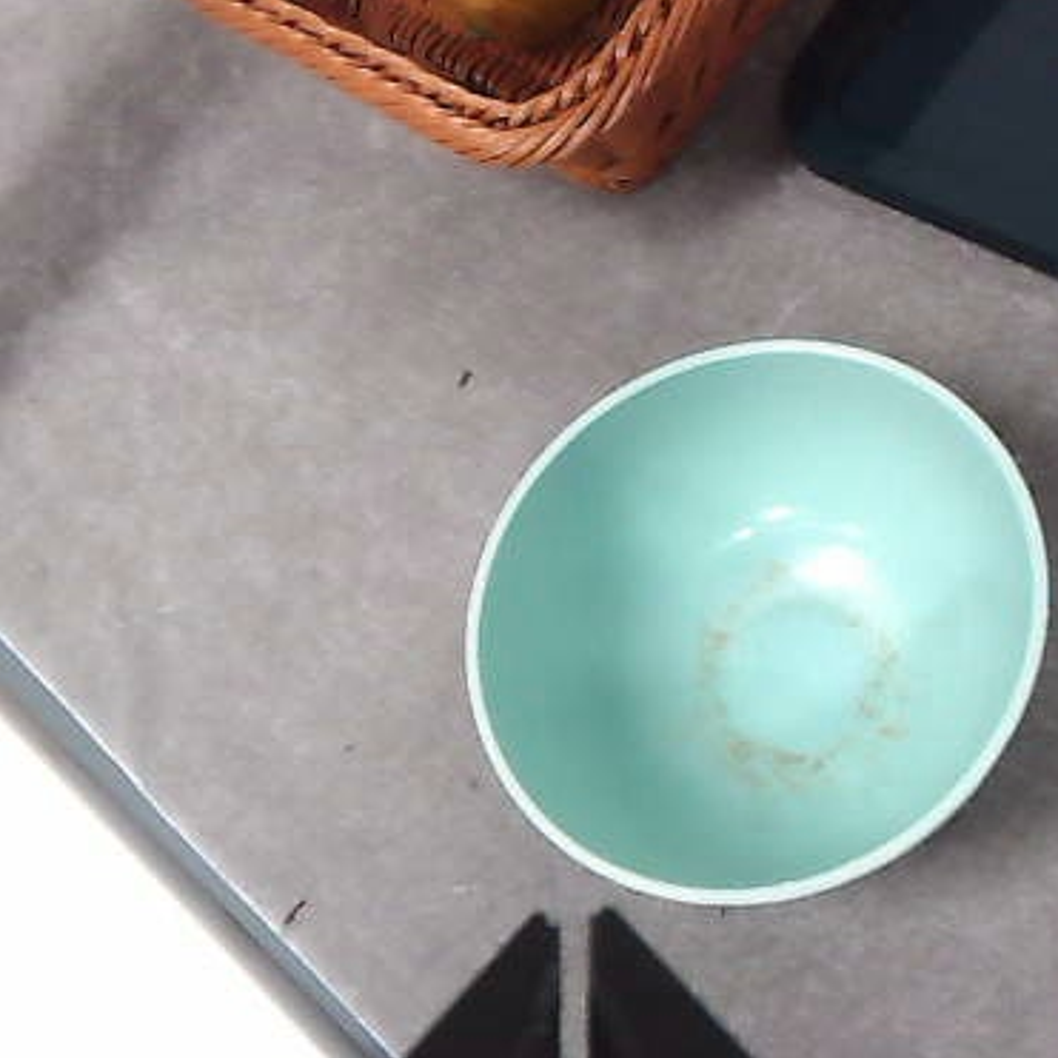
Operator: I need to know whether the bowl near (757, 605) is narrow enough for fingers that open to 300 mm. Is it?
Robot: yes
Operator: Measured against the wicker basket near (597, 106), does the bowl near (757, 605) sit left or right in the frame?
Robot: right
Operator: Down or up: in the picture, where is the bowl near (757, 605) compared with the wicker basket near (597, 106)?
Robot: down
